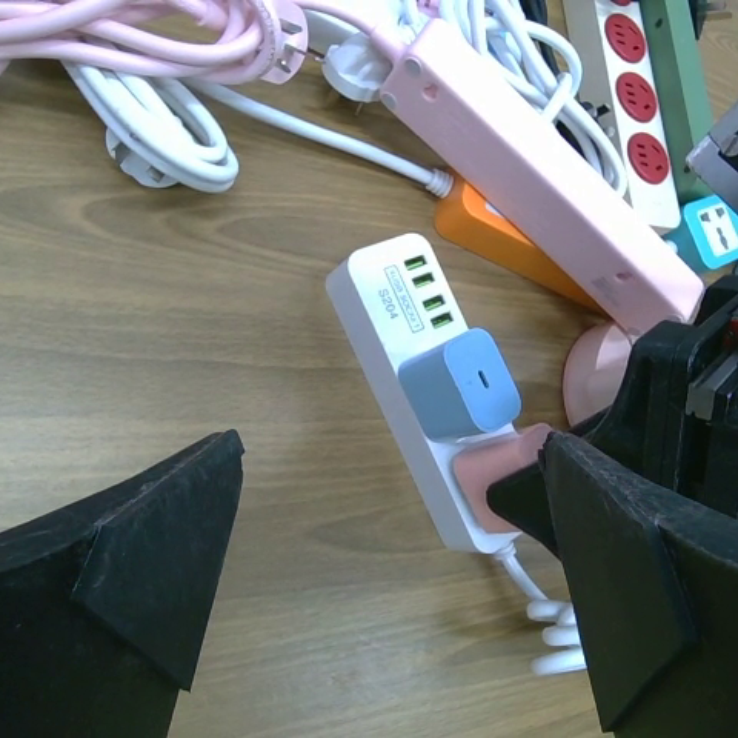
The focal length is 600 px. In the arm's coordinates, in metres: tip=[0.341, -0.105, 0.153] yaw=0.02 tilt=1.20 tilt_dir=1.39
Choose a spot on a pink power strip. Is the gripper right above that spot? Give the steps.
Pink power strip: at (454, 100)
Spot straight below the gripper: (262, 488)
Offset right in the image ≈ 0.060 m
Offset up in the image ≈ 0.172 m
Image right, in the arm's axes = (cos(yaw), sin(yaw)) = (cos(0.02), sin(0.02)) = (1.000, 0.020)
Image up, in the arm's axes = (-sin(yaw), cos(yaw)) = (-0.020, 1.000)
Move = offset right * image right + offset up * image up = 0.060 * (1.000, 0.020) + 0.172 * (-0.020, 1.000) = (0.057, 0.173) m
Goal = tip + move = (0.341, -0.105) + (0.057, 0.173) = (0.398, 0.068) m
Length of the move = sqrt(0.057^2 + 0.173^2) = 0.182 m
Lined up (within 0.02 m)? 0.182 >= 0.02, so no
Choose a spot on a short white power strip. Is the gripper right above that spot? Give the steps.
Short white power strip: at (389, 292)
Spot straight below the gripper: (262, 488)
Offset right in the image ≈ 0.048 m
Offset up in the image ≈ 0.090 m
Image right, in the arm's axes = (cos(yaw), sin(yaw)) = (cos(0.02), sin(0.02)) = (1.000, 0.020)
Image up, in the arm's axes = (-sin(yaw), cos(yaw)) = (-0.020, 1.000)
Move = offset right * image right + offset up * image up = 0.048 * (1.000, 0.020) + 0.090 * (-0.020, 1.000) = (0.046, 0.091) m
Goal = tip + move = (0.341, -0.105) + (0.046, 0.091) = (0.387, -0.014) m
Length of the move = sqrt(0.046^2 + 0.091^2) = 0.102 m
Lined up (within 0.02 m)? 0.102 >= 0.02, so no
